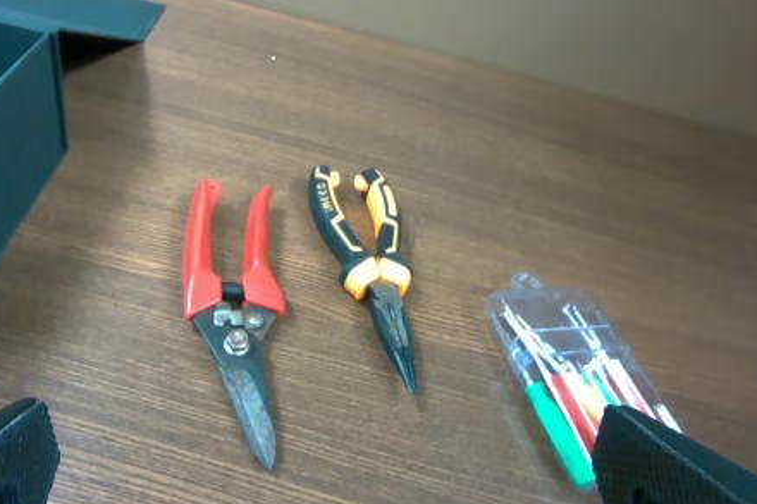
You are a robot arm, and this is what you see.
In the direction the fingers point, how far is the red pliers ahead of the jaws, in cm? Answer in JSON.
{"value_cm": 16.2}

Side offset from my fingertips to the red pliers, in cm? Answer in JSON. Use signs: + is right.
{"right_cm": -4.8}

